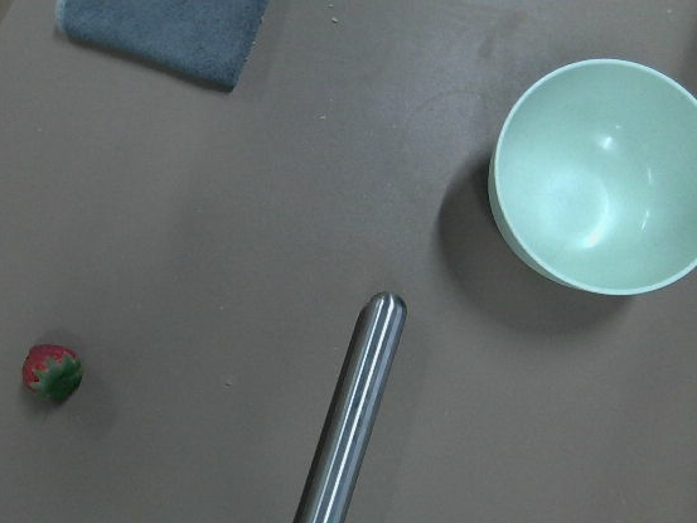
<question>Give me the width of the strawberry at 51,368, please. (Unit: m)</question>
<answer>Maybe 0.03 metres.</answer>
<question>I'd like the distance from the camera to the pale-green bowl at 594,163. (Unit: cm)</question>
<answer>It's roughly 37 centimetres from the lens.</answer>
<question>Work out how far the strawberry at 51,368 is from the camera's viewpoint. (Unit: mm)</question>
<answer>Approximately 330 millimetres.</answer>
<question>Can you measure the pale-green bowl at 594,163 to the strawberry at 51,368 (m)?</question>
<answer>Close to 0.35 metres.</answer>
